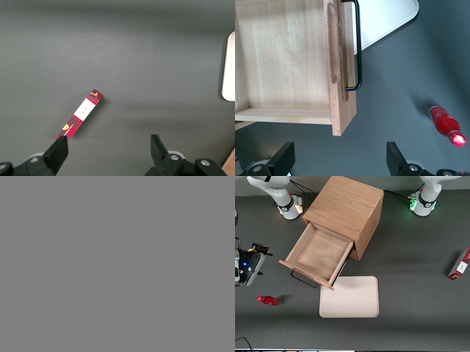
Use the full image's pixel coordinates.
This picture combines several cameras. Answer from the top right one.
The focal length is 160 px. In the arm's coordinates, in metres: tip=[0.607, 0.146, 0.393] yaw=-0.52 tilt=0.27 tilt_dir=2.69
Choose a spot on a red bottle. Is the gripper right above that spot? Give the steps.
Red bottle: pixel (445, 125)
Going straight down, the gripper lands at: (377, 89)
Offset right in the image ≈ 0.177 m
Offset up in the image ≈ -0.070 m
Image right, in the arm's axes = (cos(yaw), sin(yaw)) = (cos(-0.52), sin(-0.52)) = (0.868, -0.497)
Image up, in the arm's axes = (-sin(yaw), cos(yaw)) = (0.497, 0.868)
Move = offset right × image right + offset up × image up = 0.177 × (0.868, -0.497) + (-0.070) × (0.497, 0.868) = (0.119, -0.149) m
New position = tip + move = (0.607, 0.146) + (0.119, -0.149) = (0.726, -0.003) m
Distance to move = √(0.119² + (-0.149)²) = 0.191 m
Lined up (within 0.02 m)? 0.191 ≥ 0.02, so no
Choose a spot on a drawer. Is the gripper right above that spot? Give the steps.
Drawer: pixel (281, 62)
Going straight down, the gripper lands at: (377, 89)
Offset right in the image ≈ -0.219 m
Offset up in the image ≈ 0.092 m
Image right, in the arm's axes = (cos(yaw), sin(yaw)) = (cos(-0.52), sin(-0.52)) = (0.868, -0.497)
Image up, in the arm's axes = (-sin(yaw), cos(yaw)) = (0.497, 0.868)
Move = offset right × image right + offset up × image up = -0.219 × (0.868, -0.497) + 0.092 × (0.497, 0.868) = (-0.144, 0.189) m
New position = tip + move = (0.607, 0.146) + (-0.144, 0.189) = (0.463, 0.335) m
Distance to move = √((-0.144)² + 0.189²) = 0.238 m
Lined up (within 0.02 m)? 0.238 ≥ 0.02, so no
